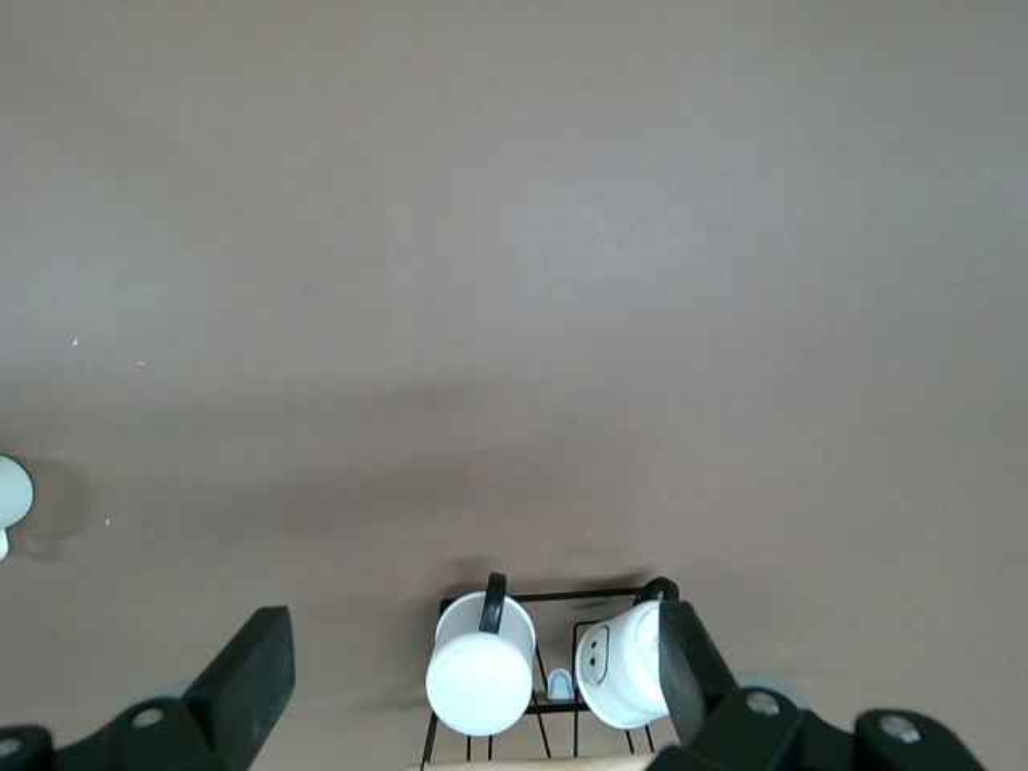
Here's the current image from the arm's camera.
the cup at pixel column 479, row 667 - width (cm): 8
the cup at pixel column 479, row 667 depth from viewpoint (cm): 50
